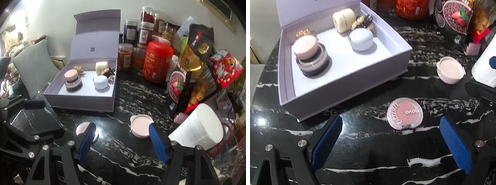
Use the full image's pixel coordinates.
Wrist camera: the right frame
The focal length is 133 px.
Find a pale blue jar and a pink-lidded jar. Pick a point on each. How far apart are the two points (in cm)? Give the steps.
Pale blue jar: at (361, 39), depth ~ 24.8 cm
Pink-lidded jar: at (309, 55), depth ~ 20.3 cm
Difference across the image ~ 9.5 cm
Depth difference = 24.8 - 20.3 = 4.5 cm
Distance = sqrt(difference across the image**2 + depth difference**2) = sqrt(9.5**2 + 4.5**2) = 10.5 cm
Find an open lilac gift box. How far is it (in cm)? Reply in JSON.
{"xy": [344, 77], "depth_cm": 16.9}
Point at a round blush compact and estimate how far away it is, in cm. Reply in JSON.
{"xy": [404, 113], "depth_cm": 19.8}
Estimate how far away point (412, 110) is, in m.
0.201
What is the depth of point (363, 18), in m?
0.268
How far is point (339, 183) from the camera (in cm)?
13.1
